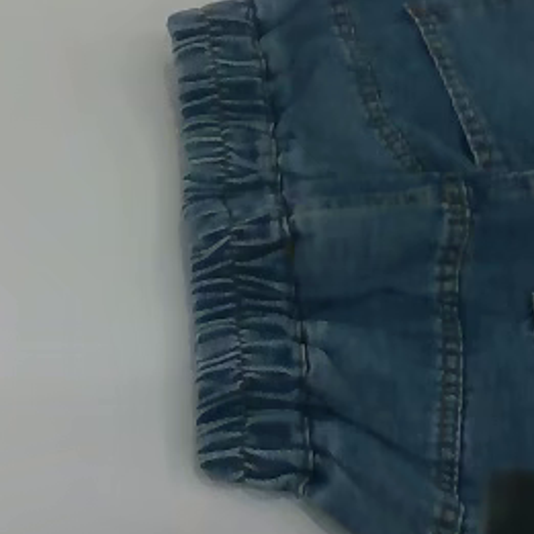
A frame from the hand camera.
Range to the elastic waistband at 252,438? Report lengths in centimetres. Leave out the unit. 46.3
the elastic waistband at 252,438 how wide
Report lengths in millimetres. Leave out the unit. 41
